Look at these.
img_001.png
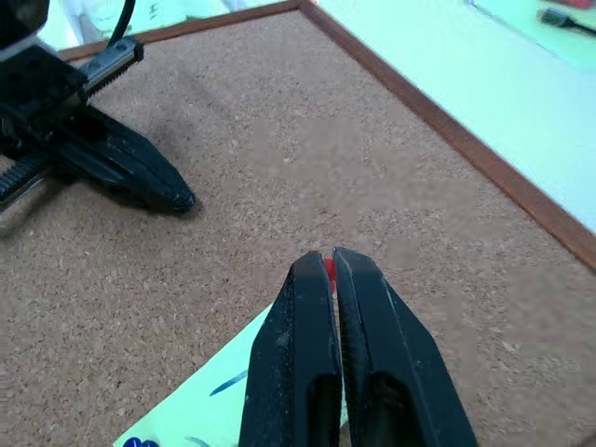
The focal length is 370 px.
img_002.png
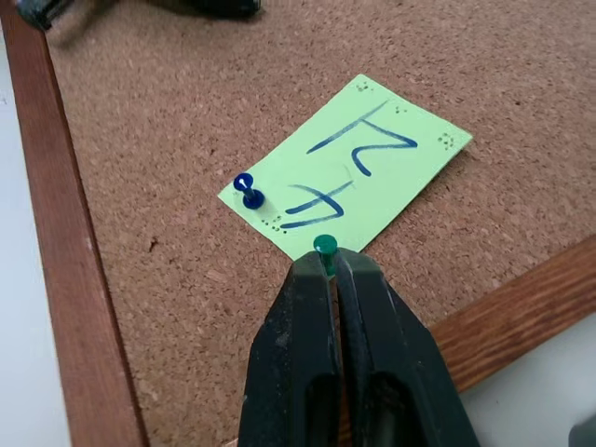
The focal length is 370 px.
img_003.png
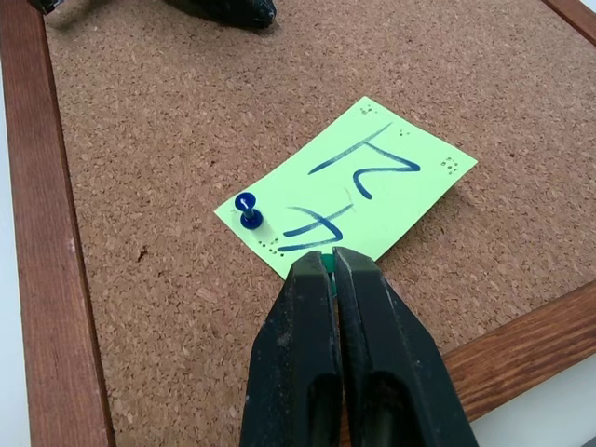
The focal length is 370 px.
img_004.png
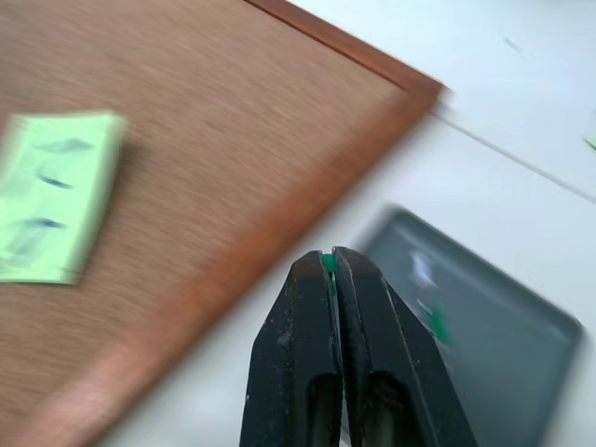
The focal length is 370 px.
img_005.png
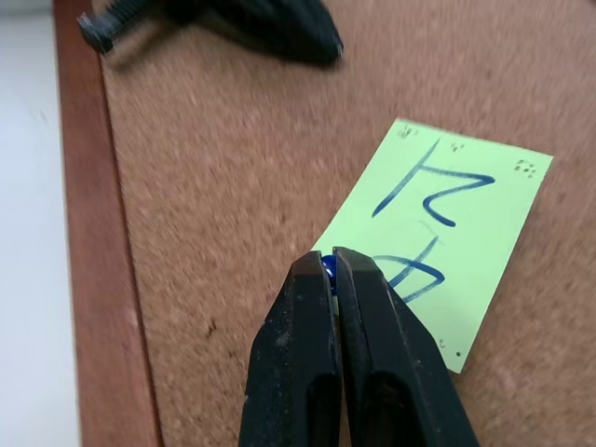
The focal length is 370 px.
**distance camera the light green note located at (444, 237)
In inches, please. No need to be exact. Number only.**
4

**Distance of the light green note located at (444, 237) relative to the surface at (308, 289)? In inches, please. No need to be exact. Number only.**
2

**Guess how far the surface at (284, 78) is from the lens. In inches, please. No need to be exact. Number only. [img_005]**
6

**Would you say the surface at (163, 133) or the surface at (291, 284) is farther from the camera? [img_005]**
surface at (163, 133)

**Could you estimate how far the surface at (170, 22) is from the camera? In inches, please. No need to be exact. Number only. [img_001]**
13

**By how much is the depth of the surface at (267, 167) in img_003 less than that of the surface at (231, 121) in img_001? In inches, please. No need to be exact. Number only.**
4

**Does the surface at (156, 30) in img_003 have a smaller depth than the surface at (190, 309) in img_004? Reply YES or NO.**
NO

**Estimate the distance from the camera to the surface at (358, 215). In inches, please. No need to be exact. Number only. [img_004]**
7

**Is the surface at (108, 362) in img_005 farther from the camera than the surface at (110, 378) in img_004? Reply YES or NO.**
NO

